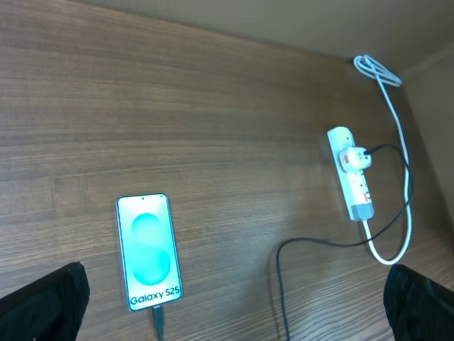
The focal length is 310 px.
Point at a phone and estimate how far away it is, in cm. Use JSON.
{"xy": [148, 250], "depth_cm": 40.6}
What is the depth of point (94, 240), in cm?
38.2
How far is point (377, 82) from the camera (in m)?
0.874
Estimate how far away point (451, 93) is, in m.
0.843
